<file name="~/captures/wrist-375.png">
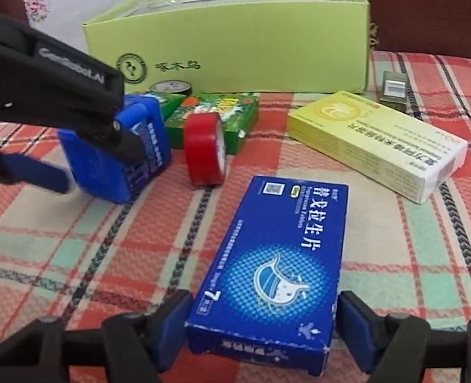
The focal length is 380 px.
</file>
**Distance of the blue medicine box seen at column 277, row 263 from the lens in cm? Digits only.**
13.5

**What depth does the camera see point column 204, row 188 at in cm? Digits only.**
24.8

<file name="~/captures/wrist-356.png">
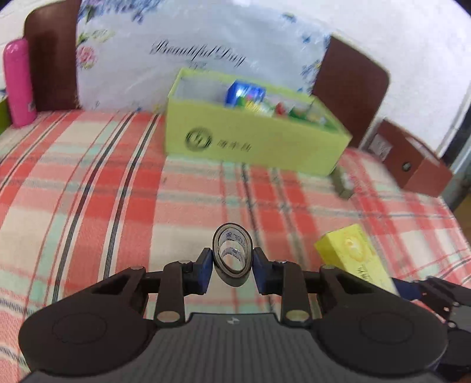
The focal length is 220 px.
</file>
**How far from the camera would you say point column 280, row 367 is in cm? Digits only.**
4.0

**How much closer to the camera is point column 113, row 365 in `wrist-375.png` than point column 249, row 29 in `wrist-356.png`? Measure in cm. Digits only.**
23.0

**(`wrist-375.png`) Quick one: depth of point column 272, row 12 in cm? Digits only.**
30.1

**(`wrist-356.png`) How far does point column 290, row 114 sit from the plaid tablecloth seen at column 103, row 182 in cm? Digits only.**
29.9

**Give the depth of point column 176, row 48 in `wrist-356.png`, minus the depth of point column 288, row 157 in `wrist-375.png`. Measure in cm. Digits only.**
4.4

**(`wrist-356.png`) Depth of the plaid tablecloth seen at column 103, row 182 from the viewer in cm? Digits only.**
23.7

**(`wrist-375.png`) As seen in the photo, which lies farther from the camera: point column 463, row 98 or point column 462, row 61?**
point column 462, row 61

